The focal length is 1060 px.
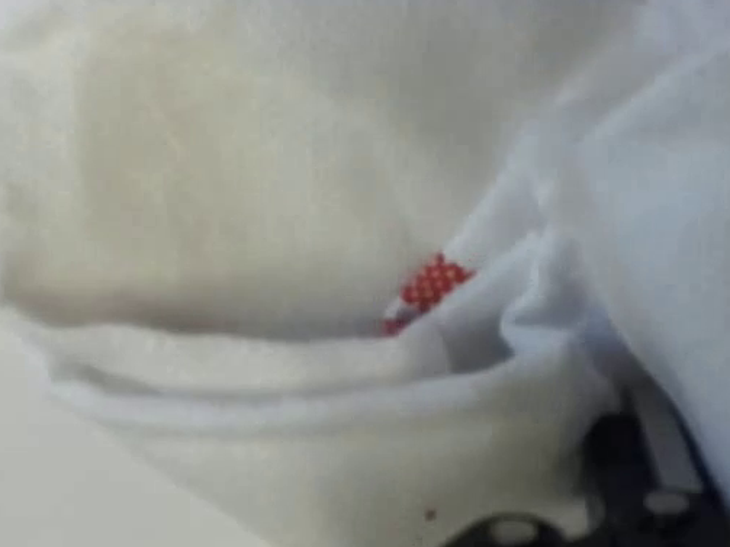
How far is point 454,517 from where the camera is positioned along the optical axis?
0.529ft

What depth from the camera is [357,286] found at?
0.172m

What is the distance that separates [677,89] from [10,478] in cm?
14.1

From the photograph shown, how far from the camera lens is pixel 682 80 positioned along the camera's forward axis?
0.428 feet

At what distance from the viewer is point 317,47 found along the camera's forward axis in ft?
0.515

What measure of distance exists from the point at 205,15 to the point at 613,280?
0.228 feet

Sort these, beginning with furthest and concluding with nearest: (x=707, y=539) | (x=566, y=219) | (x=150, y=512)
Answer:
1. (x=150, y=512)
2. (x=566, y=219)
3. (x=707, y=539)

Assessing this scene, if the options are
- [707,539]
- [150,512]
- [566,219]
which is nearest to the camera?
[707,539]

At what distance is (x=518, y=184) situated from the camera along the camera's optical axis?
15.5 cm

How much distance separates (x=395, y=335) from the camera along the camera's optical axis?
166 millimetres

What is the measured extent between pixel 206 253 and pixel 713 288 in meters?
0.082

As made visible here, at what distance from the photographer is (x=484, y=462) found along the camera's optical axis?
0.513ft

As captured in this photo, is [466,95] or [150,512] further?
[150,512]

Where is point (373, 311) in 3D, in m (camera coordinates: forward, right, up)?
(0.172, 0.002, -0.006)

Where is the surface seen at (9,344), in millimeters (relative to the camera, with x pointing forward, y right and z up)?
(192, -60, -13)

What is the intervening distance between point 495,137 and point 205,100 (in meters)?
0.044

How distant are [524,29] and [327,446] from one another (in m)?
0.067

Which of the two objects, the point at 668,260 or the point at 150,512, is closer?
the point at 668,260

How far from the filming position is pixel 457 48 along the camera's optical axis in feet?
0.501

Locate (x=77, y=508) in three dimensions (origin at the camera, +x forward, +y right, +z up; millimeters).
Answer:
(205, -53, -44)

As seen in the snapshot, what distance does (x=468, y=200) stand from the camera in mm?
161

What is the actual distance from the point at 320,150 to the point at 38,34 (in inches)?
1.71

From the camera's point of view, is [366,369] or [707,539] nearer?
[707,539]
